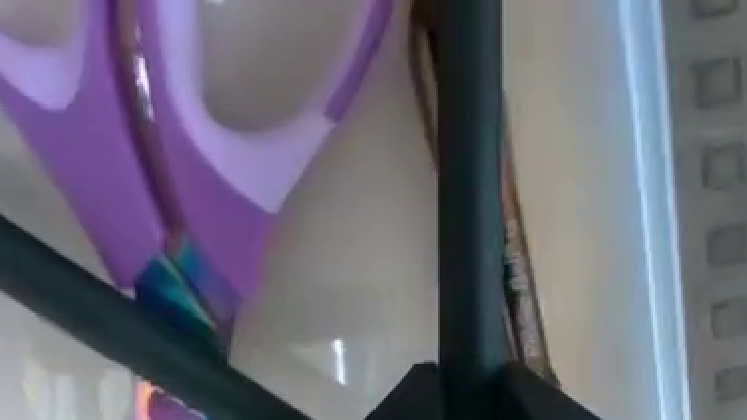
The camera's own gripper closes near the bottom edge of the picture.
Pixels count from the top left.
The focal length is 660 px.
<question>Sideways and up-down adjustment to point the claw at the slim dark pen at 470,191? Report lengths in inches. Just the number. Use signs: + is right and down.</question>
<answer>-0.1, -1.3</answer>
<question>What advance is still needed to bring the fingertips level with the slim dark pen at 470,191? Report lengths in inches. Just the number.</question>
<answer>0.2</answer>
